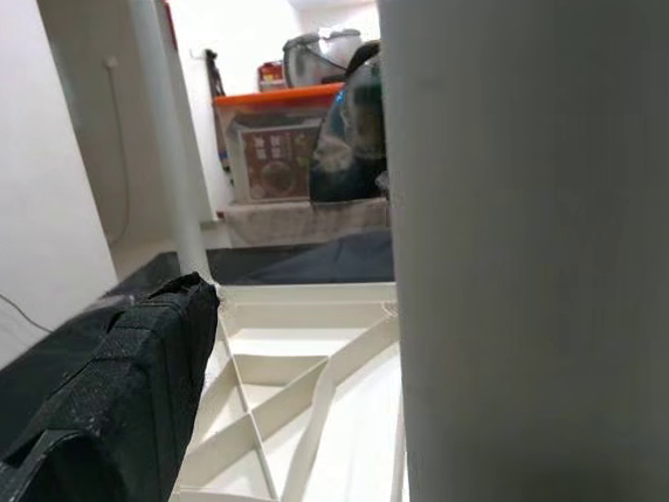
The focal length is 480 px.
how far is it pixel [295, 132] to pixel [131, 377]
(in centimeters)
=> 115.0
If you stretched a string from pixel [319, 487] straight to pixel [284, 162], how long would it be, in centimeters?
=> 98.4
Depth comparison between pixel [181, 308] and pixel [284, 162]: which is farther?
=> pixel [284, 162]
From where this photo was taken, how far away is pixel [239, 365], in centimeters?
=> 43.1
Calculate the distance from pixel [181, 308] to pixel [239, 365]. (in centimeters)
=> 36.3
